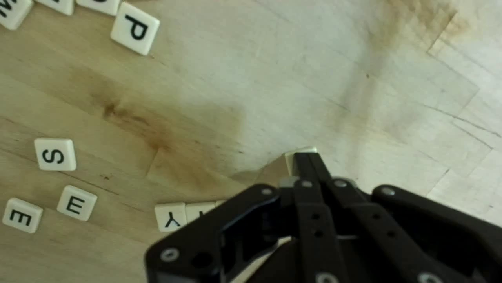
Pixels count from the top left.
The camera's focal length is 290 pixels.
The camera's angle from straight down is 21 deg.
